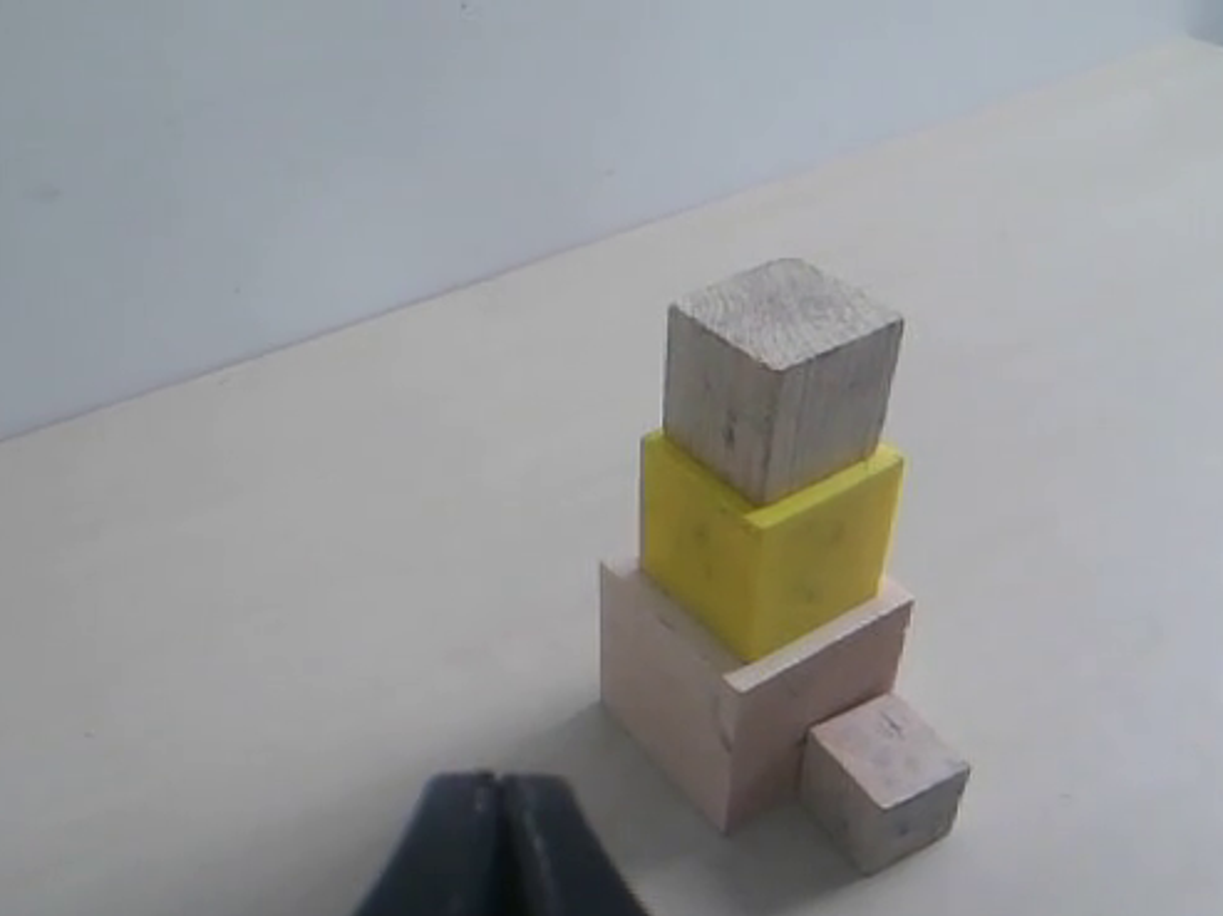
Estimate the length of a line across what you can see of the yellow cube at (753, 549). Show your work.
Actual span ~ 7.5 cm
Edges: (640, 543), (883, 557)
Span in the image = sqrt((883 - 640)**2 + (557 - 543)**2) = 243 px
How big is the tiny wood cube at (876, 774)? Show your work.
Actual span ~ 5.2 cm
Edges: (830, 721), (934, 841)
Span in the image = sqrt((934 - 830)**2 + (841 - 721)**2) = 159 px
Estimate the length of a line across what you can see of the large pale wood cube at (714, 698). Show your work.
Actual span ~ 9.2 cm
Edges: (600, 691), (848, 707)
Span in the image = sqrt((848 - 600)**2 + (707 - 691)**2) = 249 px
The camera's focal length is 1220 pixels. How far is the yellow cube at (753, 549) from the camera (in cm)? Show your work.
Distance = focal length * actual span / span in the image = 1220 * 7.5 / 243 = 37.7 cm
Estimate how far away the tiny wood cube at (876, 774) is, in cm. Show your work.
Distance = focal length * actual span / span in the image = 1220 * 5.2 / 159 = 39.9 cm
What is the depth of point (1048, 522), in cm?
52.7
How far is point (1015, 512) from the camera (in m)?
0.532
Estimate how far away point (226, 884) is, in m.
0.412
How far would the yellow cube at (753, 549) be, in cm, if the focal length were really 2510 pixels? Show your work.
Distance = focal length * actual span / span in the image = 2510 * 7.5 / 243 = 77.5 cm
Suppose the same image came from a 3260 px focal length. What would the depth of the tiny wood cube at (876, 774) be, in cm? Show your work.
Distance = focal length * actual span / span in the image = 3260 * 5.2 / 159 = 106.6 cm
